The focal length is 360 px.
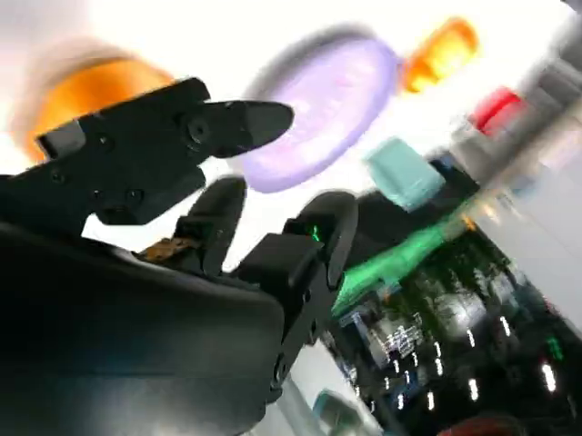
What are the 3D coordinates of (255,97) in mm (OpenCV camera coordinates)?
(-31, -105, 302)

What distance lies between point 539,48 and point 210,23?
70.1 centimetres

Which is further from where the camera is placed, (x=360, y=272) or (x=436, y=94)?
(x=360, y=272)

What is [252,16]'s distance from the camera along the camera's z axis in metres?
0.235

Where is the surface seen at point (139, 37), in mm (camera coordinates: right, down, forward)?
(-87, -106, 202)

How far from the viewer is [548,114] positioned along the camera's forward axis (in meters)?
1.900

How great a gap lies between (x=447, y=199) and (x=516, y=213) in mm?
1584

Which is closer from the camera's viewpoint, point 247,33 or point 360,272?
point 247,33

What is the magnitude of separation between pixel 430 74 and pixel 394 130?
15.7 cm

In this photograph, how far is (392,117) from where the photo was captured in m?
0.512

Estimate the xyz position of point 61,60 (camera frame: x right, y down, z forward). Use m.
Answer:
(-0.122, -0.086, 0.187)

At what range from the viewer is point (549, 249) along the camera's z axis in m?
2.290

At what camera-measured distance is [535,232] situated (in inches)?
90.69

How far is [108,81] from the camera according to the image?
205mm

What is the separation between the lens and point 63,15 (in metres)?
0.172

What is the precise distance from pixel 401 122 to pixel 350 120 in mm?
168

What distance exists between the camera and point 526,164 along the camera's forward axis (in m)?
1.838

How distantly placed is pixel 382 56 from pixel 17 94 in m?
0.298

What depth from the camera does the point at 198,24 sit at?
21.7 cm

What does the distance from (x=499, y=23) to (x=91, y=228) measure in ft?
1.811

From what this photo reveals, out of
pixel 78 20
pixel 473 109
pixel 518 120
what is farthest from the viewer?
pixel 518 120

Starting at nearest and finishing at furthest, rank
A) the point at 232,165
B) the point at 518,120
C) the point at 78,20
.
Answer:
the point at 78,20, the point at 232,165, the point at 518,120

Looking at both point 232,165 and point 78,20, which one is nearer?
point 78,20
